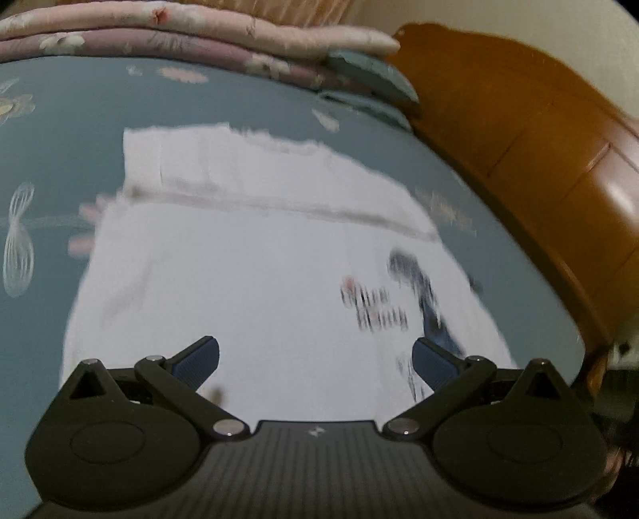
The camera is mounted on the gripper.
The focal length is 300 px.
Operator: Roughly how much farther back than pixel <99, 311> is pixel <518, 131>?
Robot: The extra depth of pixel <518, 131> over pixel <99, 311> is 56.1 centimetres.
Operator: How far from pixel <518, 131> is the T-shirt located at <239, 279>?
Robot: The segment joining the T-shirt located at <239, 279> and pixel <518, 131> has a length of 99.0 centimetres.
Operator: How far from the camera would you say the T-shirt located at <239, 279> is?
Robot: The estimated depth of the T-shirt located at <239, 279> from the camera is 24.4 centimetres.
Operator: How far away does the wooden headboard located at <538, 159> sit from the point where this was shot?
Robot: The photo places the wooden headboard located at <538, 159> at a depth of 67.1 centimetres.
